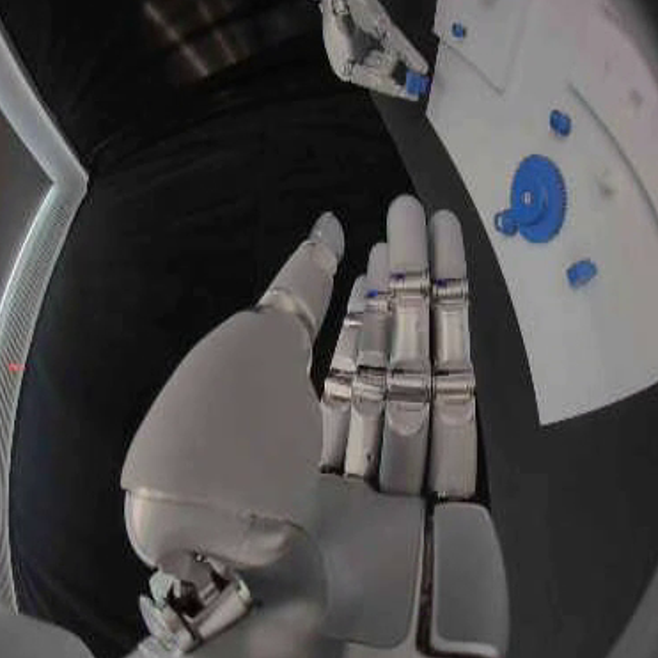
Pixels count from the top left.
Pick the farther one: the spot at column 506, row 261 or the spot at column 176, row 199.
the spot at column 176, row 199
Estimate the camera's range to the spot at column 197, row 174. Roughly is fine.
around 90 cm
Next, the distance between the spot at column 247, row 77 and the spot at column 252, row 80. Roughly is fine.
around 4 cm
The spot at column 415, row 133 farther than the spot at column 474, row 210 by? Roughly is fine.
around 11 cm
